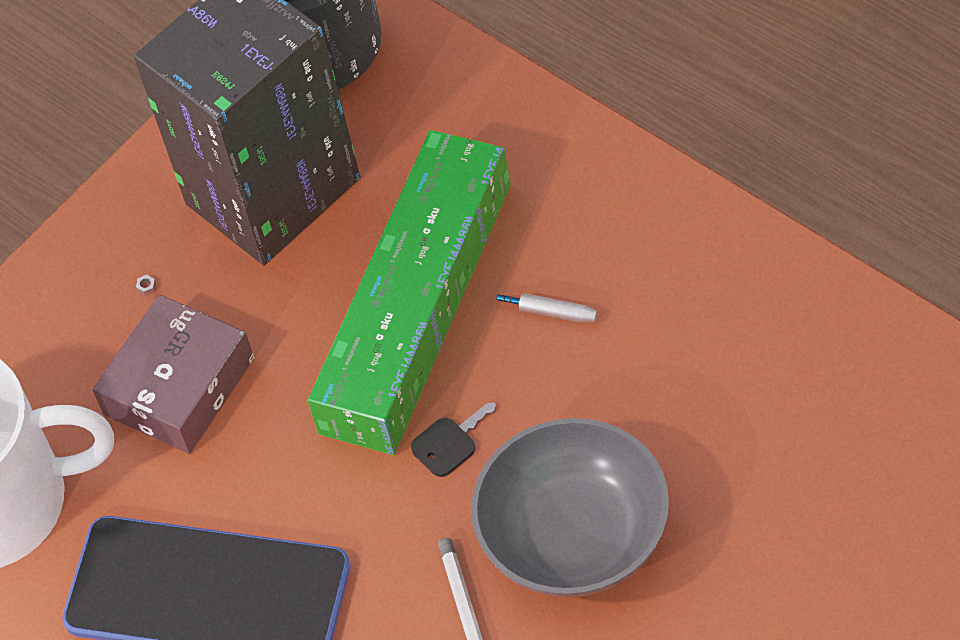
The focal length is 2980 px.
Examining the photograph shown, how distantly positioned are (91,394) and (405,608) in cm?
22.2

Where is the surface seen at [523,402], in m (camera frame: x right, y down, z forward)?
(0.023, 0.044, 1.580)

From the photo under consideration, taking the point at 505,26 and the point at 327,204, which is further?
the point at 505,26

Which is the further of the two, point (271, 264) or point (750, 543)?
point (271, 264)

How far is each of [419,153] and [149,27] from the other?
4.069 feet

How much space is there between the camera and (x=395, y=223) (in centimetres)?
160.3

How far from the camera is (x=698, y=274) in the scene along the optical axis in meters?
1.609

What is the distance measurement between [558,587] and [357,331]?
17.8 centimetres

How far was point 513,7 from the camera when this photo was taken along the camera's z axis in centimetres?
278.3

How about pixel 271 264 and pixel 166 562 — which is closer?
pixel 166 562

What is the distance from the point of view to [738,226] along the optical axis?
162.3cm

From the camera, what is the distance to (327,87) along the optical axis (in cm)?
158.6

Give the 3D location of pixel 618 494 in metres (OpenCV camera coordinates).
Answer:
(0.072, 0.090, 1.538)

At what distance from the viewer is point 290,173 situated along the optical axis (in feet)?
5.275

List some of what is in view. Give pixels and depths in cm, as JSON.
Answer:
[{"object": "key", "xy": [448, 442], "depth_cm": 156.8}, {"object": "nut", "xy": [144, 281], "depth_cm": 164.5}]

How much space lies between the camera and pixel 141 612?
1.530 m

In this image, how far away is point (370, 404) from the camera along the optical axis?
1545 millimetres

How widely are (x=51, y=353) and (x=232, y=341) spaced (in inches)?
4.39
